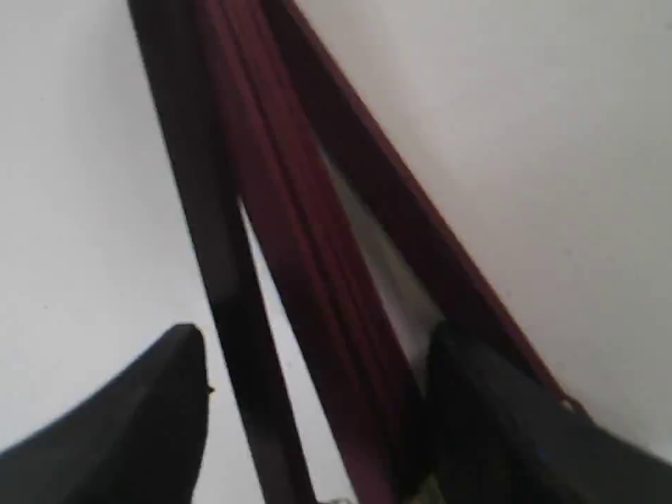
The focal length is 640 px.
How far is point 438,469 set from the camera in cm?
11.4

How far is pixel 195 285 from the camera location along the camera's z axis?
139 mm

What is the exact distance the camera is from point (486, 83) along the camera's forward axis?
103mm

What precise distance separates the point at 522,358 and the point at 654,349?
2.0 centimetres

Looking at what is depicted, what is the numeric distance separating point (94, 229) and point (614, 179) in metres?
0.11

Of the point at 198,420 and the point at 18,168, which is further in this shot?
the point at 18,168

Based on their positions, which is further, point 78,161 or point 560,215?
point 78,161

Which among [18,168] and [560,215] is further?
[18,168]

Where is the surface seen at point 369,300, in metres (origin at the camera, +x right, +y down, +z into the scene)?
(0.006, 0.008, 0.110)

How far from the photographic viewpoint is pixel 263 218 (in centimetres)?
10.5

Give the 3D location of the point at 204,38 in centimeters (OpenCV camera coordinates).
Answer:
(-2.1, -3.4, 10.1)

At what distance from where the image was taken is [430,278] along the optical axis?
11.4 centimetres

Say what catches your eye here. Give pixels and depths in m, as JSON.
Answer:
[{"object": "maroon ribs", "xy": [295, 231], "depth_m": 0.103}]

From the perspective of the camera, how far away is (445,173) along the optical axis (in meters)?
0.11

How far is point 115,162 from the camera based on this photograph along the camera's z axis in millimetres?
142

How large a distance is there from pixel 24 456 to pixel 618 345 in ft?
0.28

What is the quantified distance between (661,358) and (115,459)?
81 mm

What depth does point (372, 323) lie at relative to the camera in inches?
4.31
